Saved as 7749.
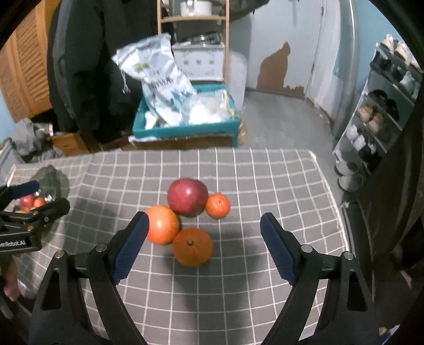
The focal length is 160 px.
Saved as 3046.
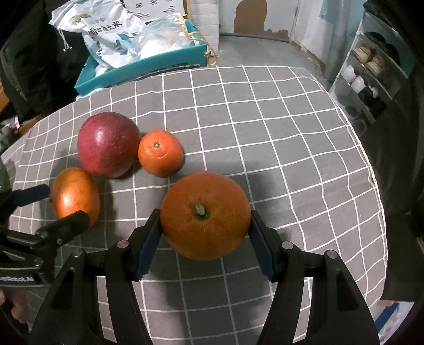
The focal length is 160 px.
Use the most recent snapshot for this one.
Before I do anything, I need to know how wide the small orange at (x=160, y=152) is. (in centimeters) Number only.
4.3
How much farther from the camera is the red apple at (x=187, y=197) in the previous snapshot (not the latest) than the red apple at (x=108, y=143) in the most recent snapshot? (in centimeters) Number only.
13.3
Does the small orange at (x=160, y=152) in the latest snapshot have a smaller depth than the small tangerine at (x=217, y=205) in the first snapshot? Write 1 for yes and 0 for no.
1
